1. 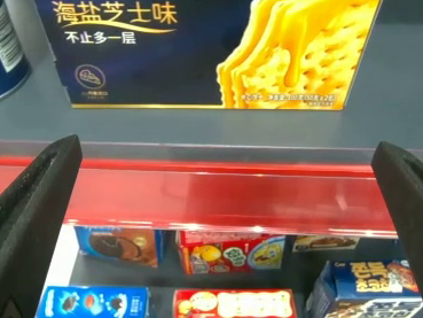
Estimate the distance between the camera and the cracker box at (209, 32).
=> The camera is 18.1cm from the cracker box at (209, 32).
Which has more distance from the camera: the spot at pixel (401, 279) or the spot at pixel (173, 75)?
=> Farther: the spot at pixel (401, 279)
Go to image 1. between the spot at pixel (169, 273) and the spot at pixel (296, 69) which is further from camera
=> It's the spot at pixel (169, 273).
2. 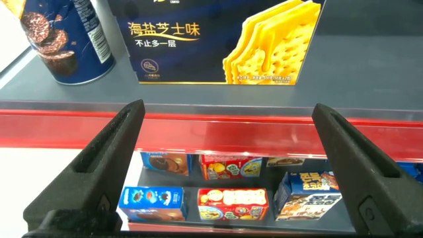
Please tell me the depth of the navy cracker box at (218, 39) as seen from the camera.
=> The navy cracker box at (218, 39) sits about 17.8cm away.
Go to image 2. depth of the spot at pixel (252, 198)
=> Approximately 46.2cm.
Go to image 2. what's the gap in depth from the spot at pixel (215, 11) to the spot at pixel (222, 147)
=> 4.2cm, approximately.
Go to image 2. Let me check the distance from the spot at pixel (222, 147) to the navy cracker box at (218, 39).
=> 9.5cm
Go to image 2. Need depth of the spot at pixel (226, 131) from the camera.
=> I'd say 19.6cm.
